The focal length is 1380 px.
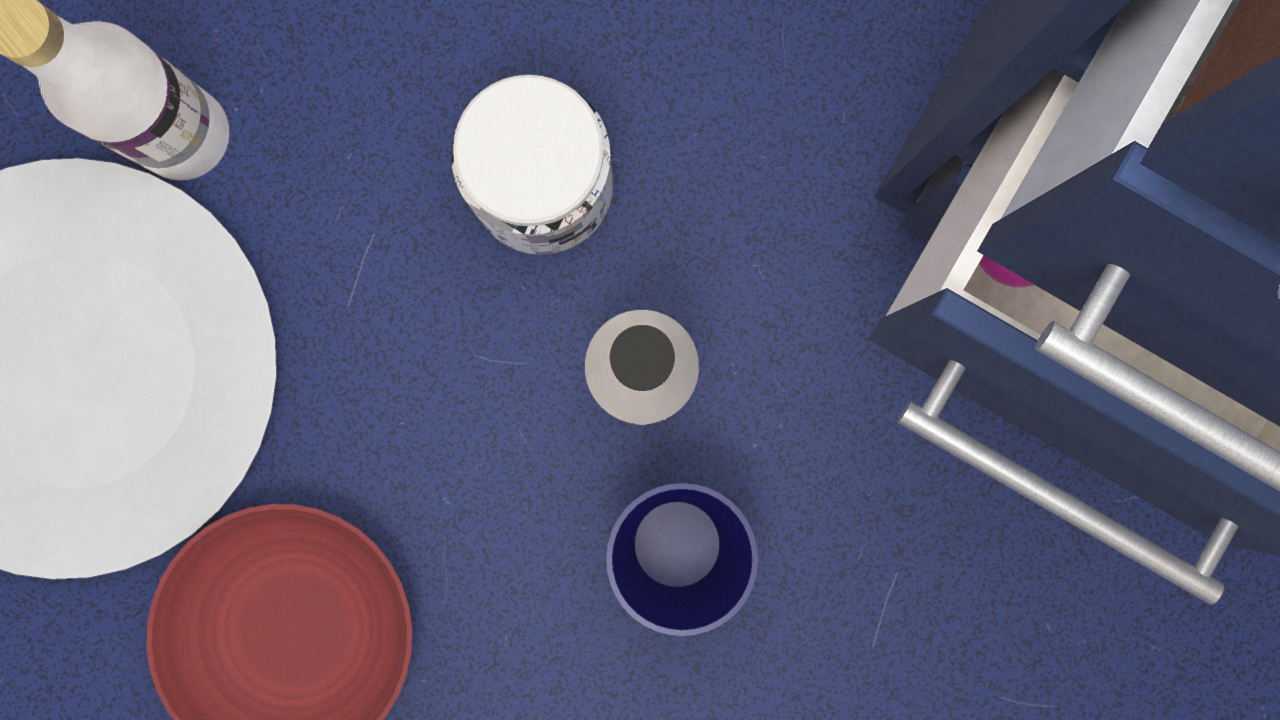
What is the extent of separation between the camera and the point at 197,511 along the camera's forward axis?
0.840 metres

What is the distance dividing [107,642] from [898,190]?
55.8cm

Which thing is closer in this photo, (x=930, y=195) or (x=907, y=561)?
(x=930, y=195)

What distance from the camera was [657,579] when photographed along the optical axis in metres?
0.851

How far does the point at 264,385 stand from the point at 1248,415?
21.83 inches

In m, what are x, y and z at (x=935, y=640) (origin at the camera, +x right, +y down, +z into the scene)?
(0.183, 0.174, 0.853)

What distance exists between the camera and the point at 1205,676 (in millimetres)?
852

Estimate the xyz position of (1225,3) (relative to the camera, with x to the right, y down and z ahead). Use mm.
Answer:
(168, -103, 396)

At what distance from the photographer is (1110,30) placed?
51.6cm

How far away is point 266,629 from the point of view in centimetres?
84.9

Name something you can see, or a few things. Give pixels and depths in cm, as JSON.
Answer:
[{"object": "bottle", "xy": [641, 367], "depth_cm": 63.0}, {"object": "bowl", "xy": [279, 621], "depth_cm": 84.9}]

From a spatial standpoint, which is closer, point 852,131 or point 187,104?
point 187,104

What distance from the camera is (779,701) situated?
85.1 centimetres

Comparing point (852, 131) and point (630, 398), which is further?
point (852, 131)

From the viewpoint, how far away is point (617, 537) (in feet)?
2.502

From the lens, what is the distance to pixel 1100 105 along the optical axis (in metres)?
0.452

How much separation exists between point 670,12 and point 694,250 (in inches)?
6.00

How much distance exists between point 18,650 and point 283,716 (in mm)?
172
